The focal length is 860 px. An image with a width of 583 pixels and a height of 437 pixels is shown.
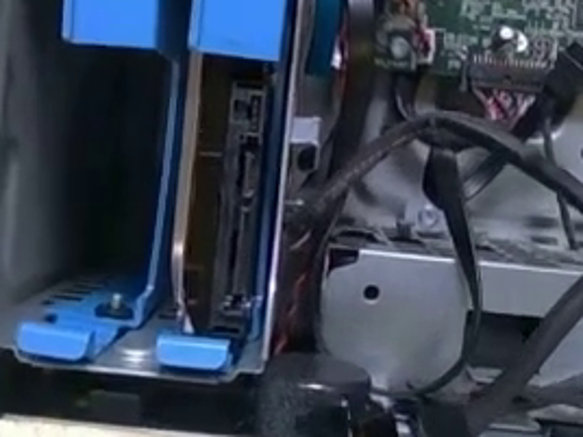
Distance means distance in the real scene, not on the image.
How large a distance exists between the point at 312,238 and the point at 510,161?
95 millimetres

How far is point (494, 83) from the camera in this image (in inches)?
12.69

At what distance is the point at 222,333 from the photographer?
0.204 metres

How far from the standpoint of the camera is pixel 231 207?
202mm

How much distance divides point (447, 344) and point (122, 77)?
6.06 inches

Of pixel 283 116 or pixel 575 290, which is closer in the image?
pixel 283 116

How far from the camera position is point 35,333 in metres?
0.195

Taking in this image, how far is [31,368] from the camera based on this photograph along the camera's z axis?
0.203 metres

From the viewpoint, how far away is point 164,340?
0.196 m

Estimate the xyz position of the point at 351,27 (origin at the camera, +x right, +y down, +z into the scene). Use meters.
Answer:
(0.016, -0.051, 0.229)

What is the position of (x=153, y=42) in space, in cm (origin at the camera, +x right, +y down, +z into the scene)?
(-3.1, -4.0, 19.5)

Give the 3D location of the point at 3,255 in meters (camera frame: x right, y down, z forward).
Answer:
(-0.075, 0.009, 0.226)

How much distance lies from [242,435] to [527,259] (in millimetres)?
119

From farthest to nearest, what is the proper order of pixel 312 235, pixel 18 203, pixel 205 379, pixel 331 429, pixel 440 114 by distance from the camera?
1. pixel 440 114
2. pixel 312 235
3. pixel 18 203
4. pixel 205 379
5. pixel 331 429

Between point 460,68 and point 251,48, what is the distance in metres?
0.153

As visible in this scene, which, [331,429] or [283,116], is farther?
[283,116]

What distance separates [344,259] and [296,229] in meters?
0.031

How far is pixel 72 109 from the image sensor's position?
0.863ft

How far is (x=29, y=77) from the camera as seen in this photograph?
0.734ft

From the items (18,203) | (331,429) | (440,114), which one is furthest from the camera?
(440,114)

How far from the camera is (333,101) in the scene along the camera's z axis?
0.250 metres

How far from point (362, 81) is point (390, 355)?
82mm

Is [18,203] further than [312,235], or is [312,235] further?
[312,235]
